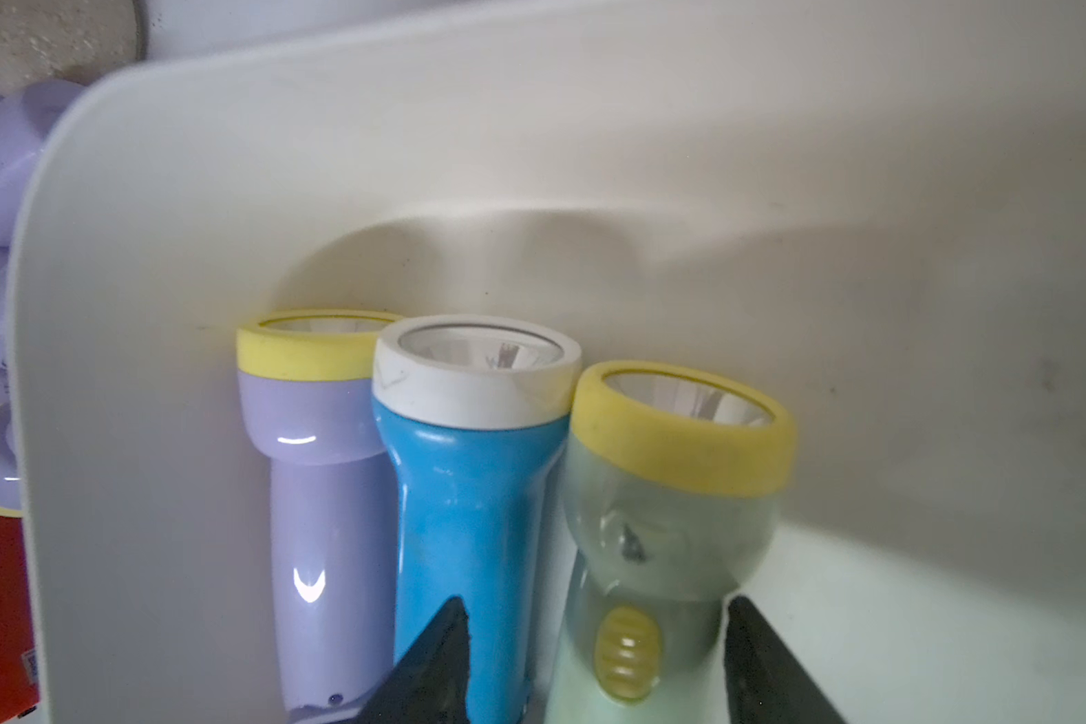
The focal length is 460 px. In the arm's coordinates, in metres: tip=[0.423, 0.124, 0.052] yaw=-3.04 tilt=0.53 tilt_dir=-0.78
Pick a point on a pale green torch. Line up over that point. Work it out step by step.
Pale green torch: at (662, 514)
Spot straight below the gripper: (600, 621)
Offset right in the image ≈ 0.014 m
Offset up in the image ≈ 0.026 m
Image right, in the arm's axes = (cos(yaw), sin(yaw)) = (cos(-3.04), sin(-3.04)) = (-0.995, -0.101)
Image up, in the arm's axes = (-sin(yaw), cos(yaw)) = (0.101, -0.995)
Move = offset right × image right + offset up × image up = 0.014 × (-0.995, -0.101) + 0.026 × (0.101, -0.995) = (-0.011, -0.027) m
New position = tip + move = (0.423, 0.124) + (-0.011, -0.027) = (0.412, 0.097) m
Length of the move = √((-0.011)² + (-0.027)²) = 0.029 m
Already lined up (within 0.02 m)? 0.029 ≥ 0.02, so no
